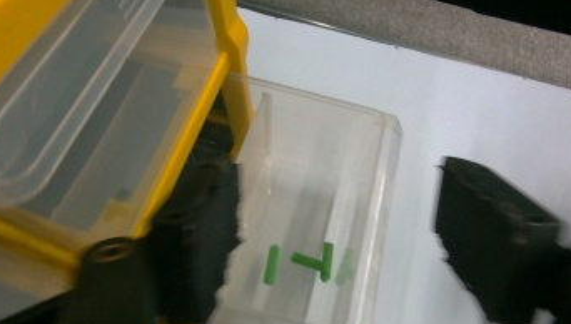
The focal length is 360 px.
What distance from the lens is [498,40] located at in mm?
1196

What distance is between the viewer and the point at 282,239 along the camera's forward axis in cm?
26.7

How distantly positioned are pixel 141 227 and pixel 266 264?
127 millimetres

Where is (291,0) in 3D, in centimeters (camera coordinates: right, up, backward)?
(2.2, 54.9, -124.6)

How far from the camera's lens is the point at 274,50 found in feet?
1.17

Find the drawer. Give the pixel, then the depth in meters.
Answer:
[326, 162], 0.270 meters

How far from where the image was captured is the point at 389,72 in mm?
344

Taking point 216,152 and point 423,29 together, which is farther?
point 423,29

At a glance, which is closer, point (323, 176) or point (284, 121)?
point (284, 121)

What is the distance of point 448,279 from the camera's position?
254mm

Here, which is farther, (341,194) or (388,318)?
(341,194)

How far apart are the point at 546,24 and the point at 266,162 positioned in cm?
128.1

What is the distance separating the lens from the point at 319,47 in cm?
35.8

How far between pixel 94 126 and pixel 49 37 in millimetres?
35

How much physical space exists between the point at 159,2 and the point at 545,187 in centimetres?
31.8

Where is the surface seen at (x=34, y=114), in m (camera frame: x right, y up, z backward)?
(-0.053, 0.010, -0.079)

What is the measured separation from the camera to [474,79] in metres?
0.34

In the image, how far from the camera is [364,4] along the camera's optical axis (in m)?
1.25
